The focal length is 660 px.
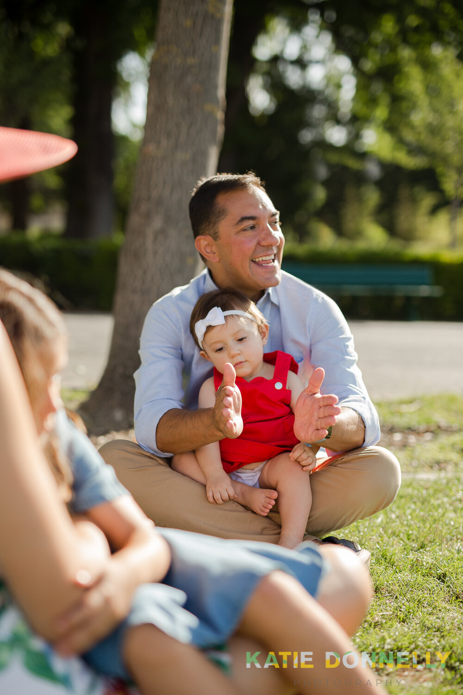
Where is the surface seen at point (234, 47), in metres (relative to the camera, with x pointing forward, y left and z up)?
(13.42, -0.05, 6.14)

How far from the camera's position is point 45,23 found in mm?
14688

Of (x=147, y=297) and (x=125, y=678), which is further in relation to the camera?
(x=147, y=297)

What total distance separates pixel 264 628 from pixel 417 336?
376 inches

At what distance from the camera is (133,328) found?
4750mm

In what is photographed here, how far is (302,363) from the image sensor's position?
3000 millimetres

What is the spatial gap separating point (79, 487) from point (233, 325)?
4.09 feet

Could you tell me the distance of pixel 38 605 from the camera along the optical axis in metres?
1.20

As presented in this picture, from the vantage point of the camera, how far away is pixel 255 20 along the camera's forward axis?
13.0 m

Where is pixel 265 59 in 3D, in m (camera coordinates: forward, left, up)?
(18.59, -0.96, 8.17)

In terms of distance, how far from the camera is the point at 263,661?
140 centimetres

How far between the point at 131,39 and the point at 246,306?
1162 centimetres

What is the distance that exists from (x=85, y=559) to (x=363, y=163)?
25906 millimetres

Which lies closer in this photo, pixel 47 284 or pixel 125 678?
pixel 125 678

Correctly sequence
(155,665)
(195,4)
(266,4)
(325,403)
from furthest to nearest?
1. (266,4)
2. (195,4)
3. (325,403)
4. (155,665)

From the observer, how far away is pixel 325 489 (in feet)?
8.33

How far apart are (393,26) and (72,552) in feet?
45.9

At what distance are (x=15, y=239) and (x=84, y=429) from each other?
13.6 m

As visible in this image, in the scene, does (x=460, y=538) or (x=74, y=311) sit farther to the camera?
(x=74, y=311)

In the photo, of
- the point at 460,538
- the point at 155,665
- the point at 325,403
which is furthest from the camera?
the point at 460,538

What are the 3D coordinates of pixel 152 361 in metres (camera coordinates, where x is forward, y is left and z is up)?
(2.80, 0.34, -0.06)

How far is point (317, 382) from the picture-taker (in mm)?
2268

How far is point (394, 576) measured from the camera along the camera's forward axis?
2557 mm
